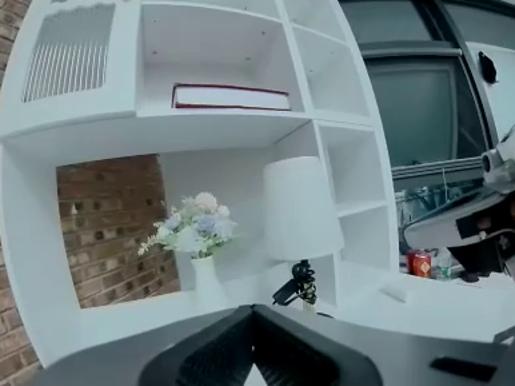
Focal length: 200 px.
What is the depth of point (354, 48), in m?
0.575
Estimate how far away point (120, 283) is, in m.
0.709
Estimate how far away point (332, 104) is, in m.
0.701
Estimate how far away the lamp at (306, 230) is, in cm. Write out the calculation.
Physical span ≈ 13.3 cm
Edge pixels: (265, 237), (339, 225)
Apparent span = √((339 − 265)² + (237 − 225)²) = 75 px
Distance from the camera = focal length × physical span / apparent span = 200 × 13.3 / 75 = 35.5 cm
